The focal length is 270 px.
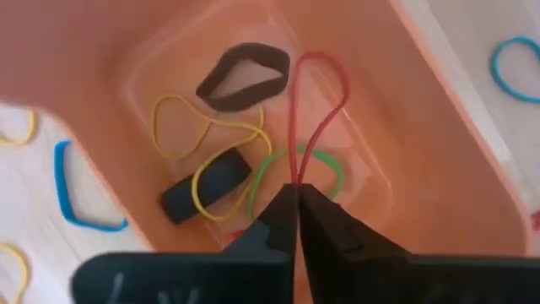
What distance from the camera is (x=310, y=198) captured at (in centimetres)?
8.8

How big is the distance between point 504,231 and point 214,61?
0.162 meters

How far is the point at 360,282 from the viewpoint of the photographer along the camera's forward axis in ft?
0.159

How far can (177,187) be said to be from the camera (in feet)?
0.493

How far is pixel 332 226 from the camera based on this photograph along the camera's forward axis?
6.9 cm

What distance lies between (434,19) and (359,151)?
93 millimetres

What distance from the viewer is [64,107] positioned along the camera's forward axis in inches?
5.15

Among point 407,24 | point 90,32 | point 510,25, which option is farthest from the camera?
point 510,25

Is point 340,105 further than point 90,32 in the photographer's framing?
Yes

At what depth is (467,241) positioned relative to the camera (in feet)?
0.385

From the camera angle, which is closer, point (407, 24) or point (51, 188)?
point (407, 24)

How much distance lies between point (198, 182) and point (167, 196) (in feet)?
0.059

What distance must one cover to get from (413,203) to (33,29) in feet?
0.664

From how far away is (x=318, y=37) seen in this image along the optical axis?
0.151 m

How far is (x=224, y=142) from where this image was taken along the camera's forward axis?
0.172 m

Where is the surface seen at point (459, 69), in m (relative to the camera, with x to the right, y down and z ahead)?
(0.118, -0.050, 0.169)

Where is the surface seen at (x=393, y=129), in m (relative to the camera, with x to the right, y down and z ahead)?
(0.065, -0.011, 0.143)

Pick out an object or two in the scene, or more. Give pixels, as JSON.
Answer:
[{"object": "red band", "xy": [316, 93]}]
